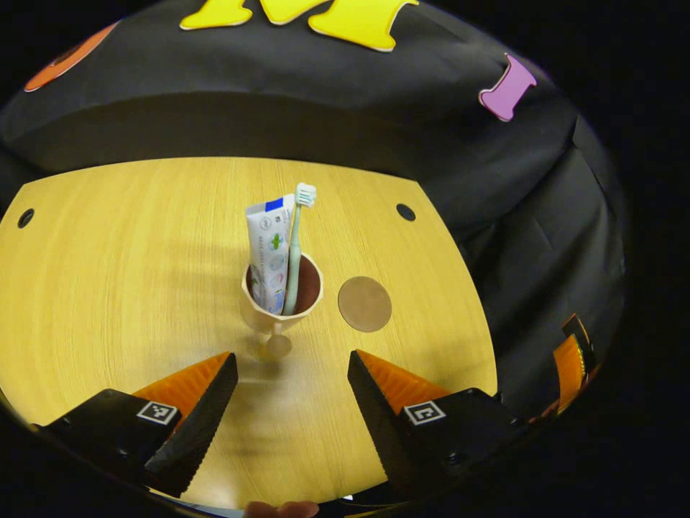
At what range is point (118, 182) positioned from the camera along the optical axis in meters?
0.245

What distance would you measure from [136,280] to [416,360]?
17.68 inches

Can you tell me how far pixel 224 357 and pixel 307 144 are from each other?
460mm

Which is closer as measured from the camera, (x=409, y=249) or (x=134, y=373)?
(x=134, y=373)

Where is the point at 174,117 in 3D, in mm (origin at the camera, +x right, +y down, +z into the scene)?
(-275, -290, 242)

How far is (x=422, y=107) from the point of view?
370mm

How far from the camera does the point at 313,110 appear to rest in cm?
34.2

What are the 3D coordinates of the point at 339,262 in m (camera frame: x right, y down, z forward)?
(-0.008, 0.006, 0.373)

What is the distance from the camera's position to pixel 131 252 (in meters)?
0.219

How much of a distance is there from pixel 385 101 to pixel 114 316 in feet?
1.985

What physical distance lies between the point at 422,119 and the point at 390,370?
21.08 inches

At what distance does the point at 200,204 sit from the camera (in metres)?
0.312

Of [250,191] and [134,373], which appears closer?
[134,373]

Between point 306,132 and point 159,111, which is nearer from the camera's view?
point 159,111

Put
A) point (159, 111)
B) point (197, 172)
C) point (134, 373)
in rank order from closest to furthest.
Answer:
point (134, 373)
point (159, 111)
point (197, 172)

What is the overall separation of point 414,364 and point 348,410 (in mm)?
141

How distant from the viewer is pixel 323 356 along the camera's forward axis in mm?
283

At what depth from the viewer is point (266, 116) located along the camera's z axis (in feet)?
1.073

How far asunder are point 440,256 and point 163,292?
0.546 meters

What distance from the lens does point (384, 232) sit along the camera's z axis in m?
0.461

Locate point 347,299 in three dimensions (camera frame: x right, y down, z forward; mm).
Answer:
(5, 69, 343)

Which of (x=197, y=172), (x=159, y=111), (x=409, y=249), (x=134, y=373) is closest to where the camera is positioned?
(x=134, y=373)

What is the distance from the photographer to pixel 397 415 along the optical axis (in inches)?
2.96
